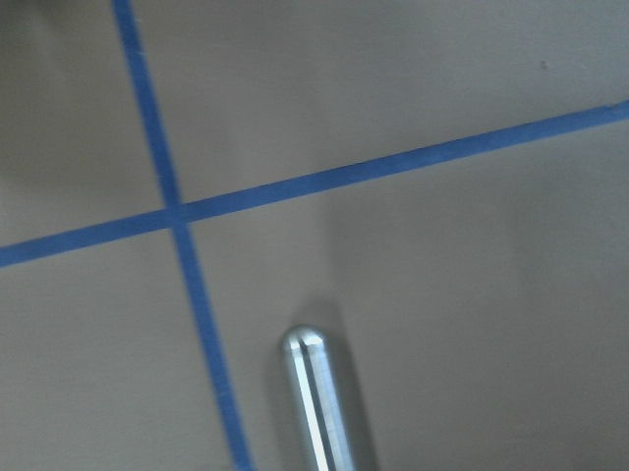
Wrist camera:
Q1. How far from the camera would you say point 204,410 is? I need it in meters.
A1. around 0.231m

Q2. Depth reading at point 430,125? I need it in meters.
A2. around 0.237m

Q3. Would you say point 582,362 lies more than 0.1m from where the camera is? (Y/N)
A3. Y

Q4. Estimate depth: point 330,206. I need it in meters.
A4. around 0.234m

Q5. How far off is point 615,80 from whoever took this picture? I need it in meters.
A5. around 0.240m

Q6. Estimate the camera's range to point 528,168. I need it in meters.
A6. around 0.237m

